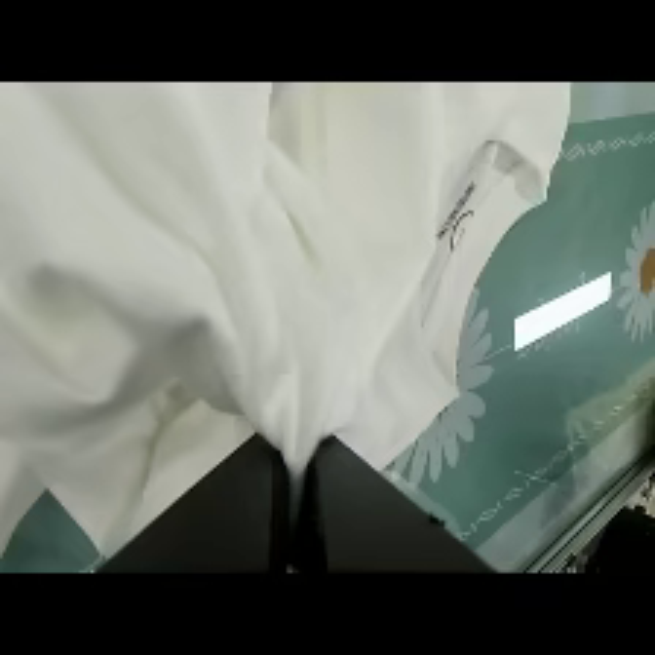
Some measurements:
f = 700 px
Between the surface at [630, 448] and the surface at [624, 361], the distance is 9.8 cm.
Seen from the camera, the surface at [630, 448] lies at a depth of 64.4 cm.
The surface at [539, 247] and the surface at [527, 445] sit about 14.0 cm from each other.
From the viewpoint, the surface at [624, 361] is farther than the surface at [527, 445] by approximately 10.4 cm.
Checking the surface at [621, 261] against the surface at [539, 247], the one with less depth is the surface at [539, 247].
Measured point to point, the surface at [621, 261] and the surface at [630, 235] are 2.3 cm apart.
